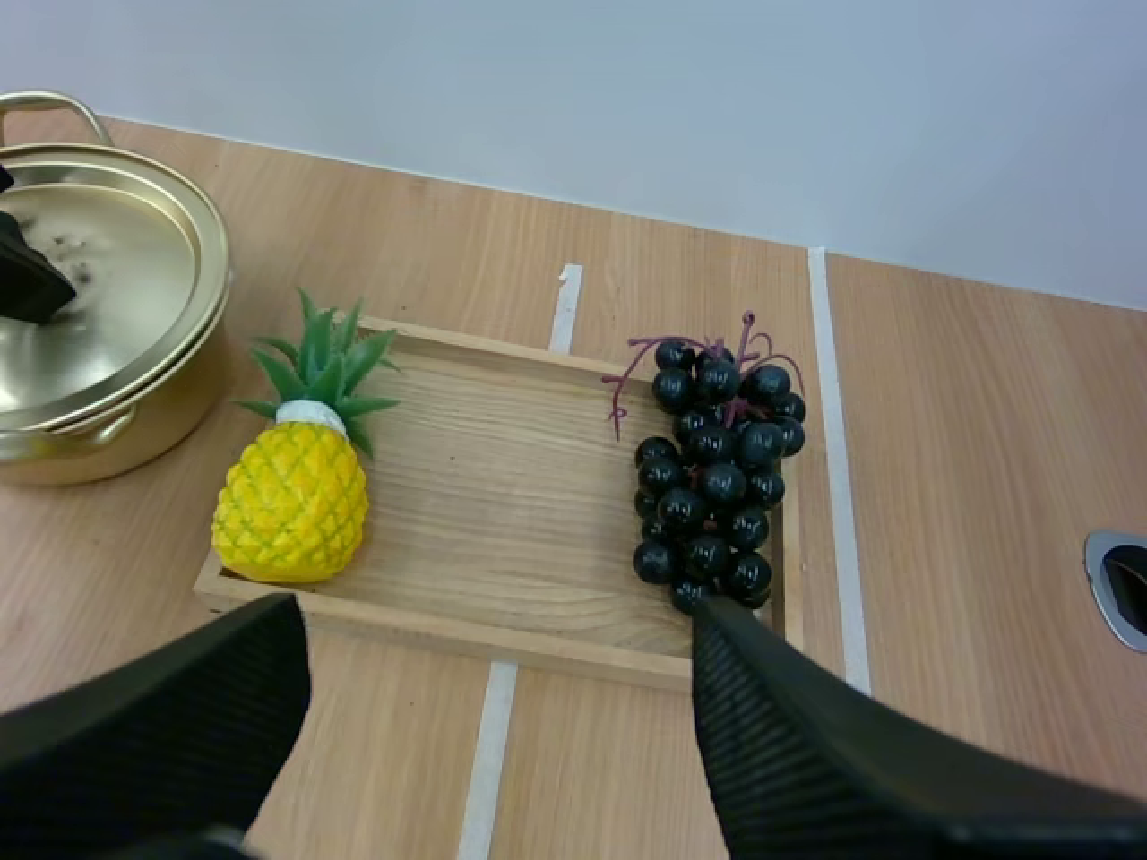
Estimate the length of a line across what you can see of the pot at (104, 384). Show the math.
Actual size ≈ 16.2 cm
Opposite edges: (114, 147), (114, 473)
Apparent size = 473 - 147 = 326 px
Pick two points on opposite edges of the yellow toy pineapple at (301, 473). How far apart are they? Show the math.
Actual size ≈ 11.9 cm
Opposite edges: (275, 581), (337, 325)
Apparent size = sqrt((337 - 275)^2 + (581 - 325)^2) = 263 px
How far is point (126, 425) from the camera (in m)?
0.290
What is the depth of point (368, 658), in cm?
30.4
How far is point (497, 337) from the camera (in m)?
0.406
